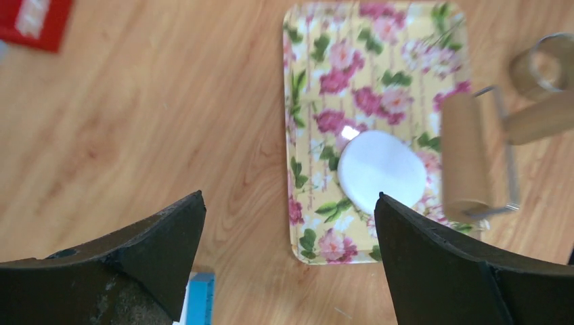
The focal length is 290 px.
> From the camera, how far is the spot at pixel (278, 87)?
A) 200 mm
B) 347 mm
B)
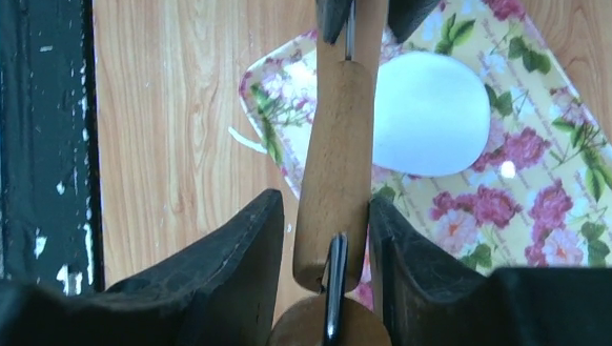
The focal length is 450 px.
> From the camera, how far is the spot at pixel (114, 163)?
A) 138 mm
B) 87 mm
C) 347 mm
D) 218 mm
C)
